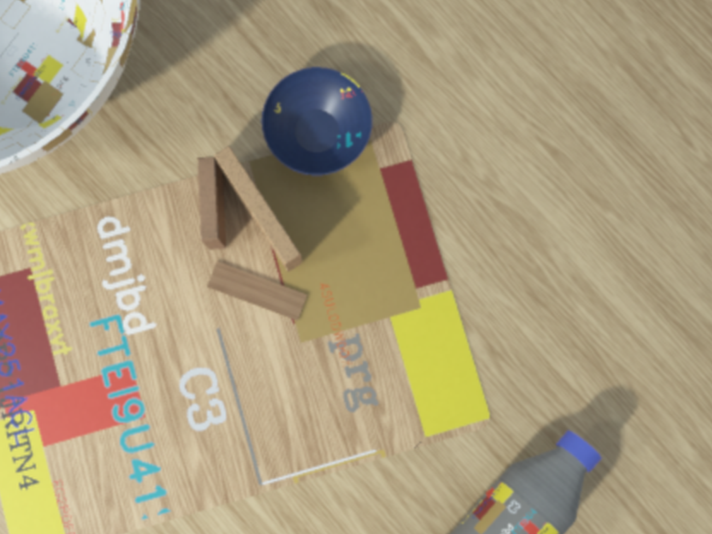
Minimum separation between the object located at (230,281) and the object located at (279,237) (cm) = 1.2 centimetres
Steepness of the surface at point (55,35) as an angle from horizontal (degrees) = 0°
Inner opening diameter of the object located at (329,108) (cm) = 8.3 centimetres
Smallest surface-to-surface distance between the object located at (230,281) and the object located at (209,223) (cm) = 1.0 centimetres
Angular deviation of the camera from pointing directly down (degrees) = 7°
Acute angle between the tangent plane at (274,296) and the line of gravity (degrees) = 90°
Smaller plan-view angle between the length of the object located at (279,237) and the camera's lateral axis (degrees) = 57°
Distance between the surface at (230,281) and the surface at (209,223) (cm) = 5.9 centimetres
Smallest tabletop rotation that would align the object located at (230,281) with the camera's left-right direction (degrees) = 20°
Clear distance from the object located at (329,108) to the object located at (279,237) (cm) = 2.5 centimetres
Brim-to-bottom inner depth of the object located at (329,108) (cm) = 2.6 centimetres
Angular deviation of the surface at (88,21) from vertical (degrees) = 38°
